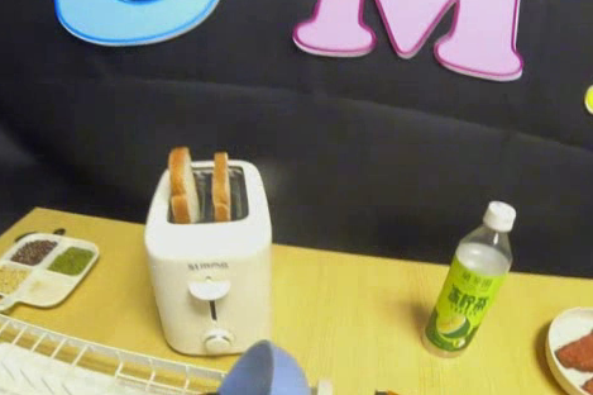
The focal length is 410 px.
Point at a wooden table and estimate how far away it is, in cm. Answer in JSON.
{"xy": [360, 304], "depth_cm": 52.5}
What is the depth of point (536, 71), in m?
0.515
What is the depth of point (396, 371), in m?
0.427
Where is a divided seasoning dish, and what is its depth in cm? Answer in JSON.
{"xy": [42, 269], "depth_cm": 48.0}
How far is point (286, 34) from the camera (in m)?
0.490
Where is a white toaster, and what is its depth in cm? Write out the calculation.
Pixel: (209, 266)
Endpoints: (149, 261), (269, 254)
Size in the image = √((269 - 149)² + (261 - 254)²) = 120 px
Physical size ≈ 10.7 cm
Depth = focal length · physical size / size in the image = 410 · 10.7 / 120 = 36.6 cm
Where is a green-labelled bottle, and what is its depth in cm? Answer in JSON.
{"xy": [469, 285], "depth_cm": 38.7}
